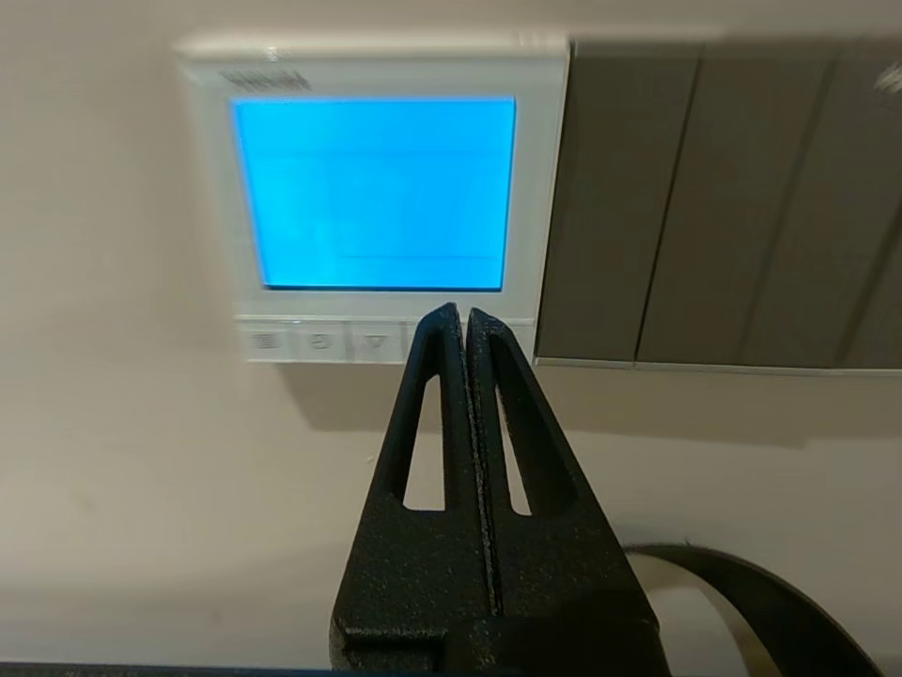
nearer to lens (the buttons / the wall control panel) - the wall control panel
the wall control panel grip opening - 0.084m
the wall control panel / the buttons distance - 0.076m
